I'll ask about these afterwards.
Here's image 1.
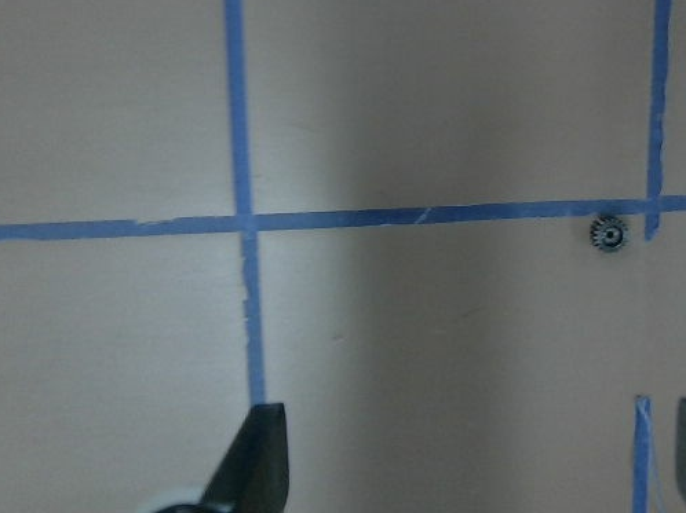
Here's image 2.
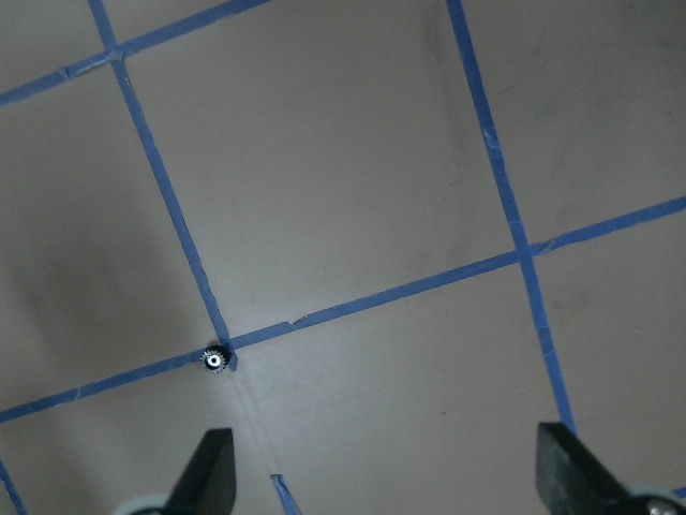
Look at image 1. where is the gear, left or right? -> right
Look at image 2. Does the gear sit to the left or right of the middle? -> left
